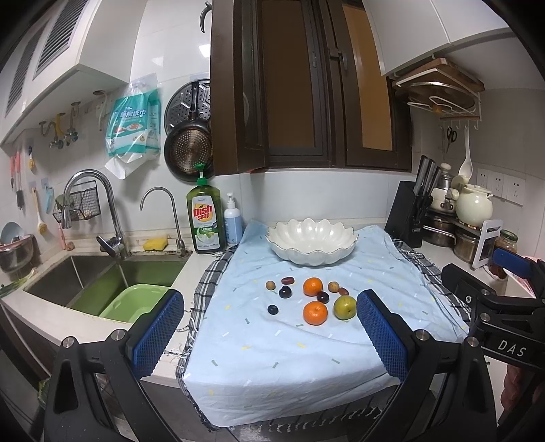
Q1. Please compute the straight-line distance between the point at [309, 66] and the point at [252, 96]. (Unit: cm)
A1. Roughly 38.0 cm.

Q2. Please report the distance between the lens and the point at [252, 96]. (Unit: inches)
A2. 23.0 in from the camera.

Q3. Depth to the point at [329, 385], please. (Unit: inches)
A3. Looks like 9.4 in.

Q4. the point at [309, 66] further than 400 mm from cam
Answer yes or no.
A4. yes

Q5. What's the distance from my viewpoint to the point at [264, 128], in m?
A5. Approximately 0.656 m.

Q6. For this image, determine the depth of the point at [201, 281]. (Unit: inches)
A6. Maybe 20.4 in.

